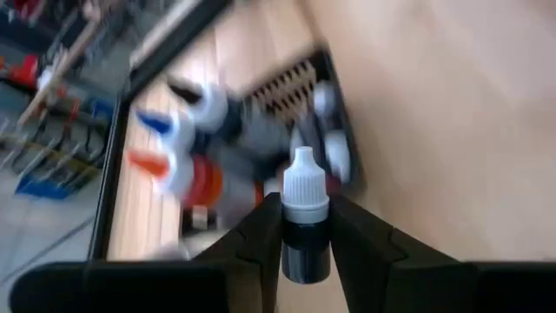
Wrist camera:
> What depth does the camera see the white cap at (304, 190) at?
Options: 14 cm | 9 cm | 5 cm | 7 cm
9 cm
